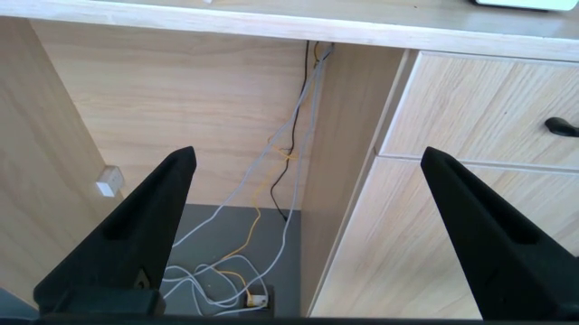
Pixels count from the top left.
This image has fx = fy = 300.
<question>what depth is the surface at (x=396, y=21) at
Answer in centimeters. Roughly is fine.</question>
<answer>approximately 25 cm</answer>
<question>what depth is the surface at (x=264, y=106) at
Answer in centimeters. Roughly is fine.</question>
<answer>approximately 91 cm</answer>
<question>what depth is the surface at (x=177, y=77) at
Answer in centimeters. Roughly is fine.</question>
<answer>approximately 86 cm</answer>
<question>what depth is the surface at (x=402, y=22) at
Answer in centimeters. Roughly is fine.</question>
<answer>approximately 25 cm</answer>
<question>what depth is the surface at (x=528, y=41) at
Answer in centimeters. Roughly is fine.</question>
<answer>approximately 25 cm</answer>
